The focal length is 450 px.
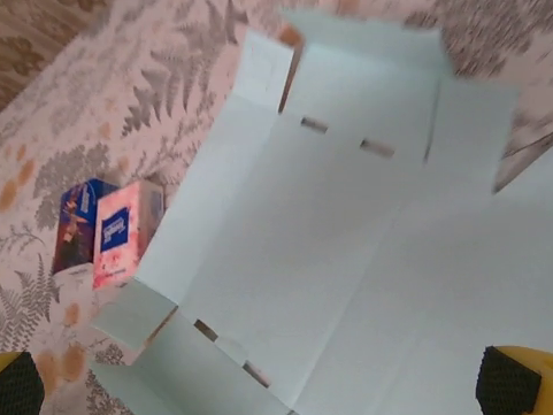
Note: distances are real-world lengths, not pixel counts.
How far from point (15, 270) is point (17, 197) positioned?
9.2 cm

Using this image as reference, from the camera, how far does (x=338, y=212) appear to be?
0.259 meters

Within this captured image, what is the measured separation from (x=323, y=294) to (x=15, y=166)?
440 mm

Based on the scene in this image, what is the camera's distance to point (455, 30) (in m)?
0.252

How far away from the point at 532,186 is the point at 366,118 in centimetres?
9.7

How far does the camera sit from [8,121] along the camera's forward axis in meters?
0.568

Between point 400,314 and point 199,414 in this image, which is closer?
point 400,314

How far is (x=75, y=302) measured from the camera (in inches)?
14.71

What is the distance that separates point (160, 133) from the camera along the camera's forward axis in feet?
1.230

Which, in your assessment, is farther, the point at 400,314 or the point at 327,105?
the point at 327,105

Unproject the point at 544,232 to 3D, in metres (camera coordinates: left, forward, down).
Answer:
(-0.117, 0.201, 0.011)

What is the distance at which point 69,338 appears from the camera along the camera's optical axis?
0.365 m

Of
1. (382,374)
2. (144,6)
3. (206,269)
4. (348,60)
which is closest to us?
(382,374)

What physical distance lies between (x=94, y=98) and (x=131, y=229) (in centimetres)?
20.9

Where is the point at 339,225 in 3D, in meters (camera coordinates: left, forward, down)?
(-0.035, 0.257, 0.010)

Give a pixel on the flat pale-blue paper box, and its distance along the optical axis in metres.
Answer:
(344,235), 0.253 metres

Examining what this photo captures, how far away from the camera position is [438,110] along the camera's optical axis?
0.799 ft

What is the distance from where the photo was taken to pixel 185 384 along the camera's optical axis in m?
0.285
